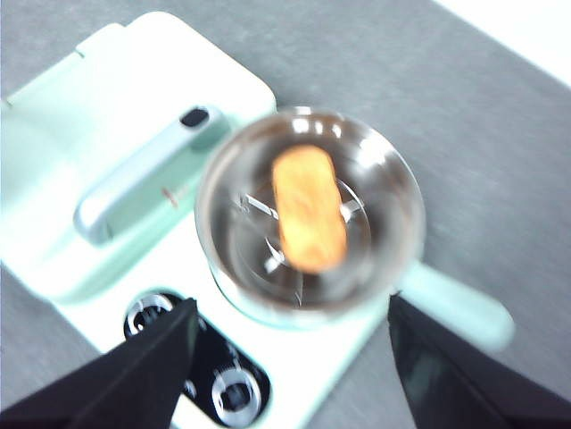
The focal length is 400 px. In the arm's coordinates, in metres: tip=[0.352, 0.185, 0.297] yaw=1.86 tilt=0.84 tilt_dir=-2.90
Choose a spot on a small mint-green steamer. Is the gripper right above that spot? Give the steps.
Small mint-green steamer: at (254, 299)
Where the gripper would land: (276, 374)
Offset right in the image ≈ -0.017 m
Offset up in the image ≈ 0.033 m
Image right, in the arm's axes = (cos(yaw), sin(yaw)) = (cos(1.86), sin(1.86)) = (-0.285, 0.958)
Image up, in the arm's axes = (-sin(yaw), cos(yaw)) = (-0.958, -0.285)
Move = offset right × image right + offset up × image up = -0.017 × (-0.285, 0.958) + 0.033 × (-0.958, -0.285) = (-0.027, -0.026) m
Target = tip + move = (0.352, 0.185) + (-0.027, -0.026) = (0.325, 0.159) m
Distance to move = √((-0.027)² + (-0.026)²) = 0.037 m
Lined up (within 0.02 m)? 0.037 ≥ 0.02, so no
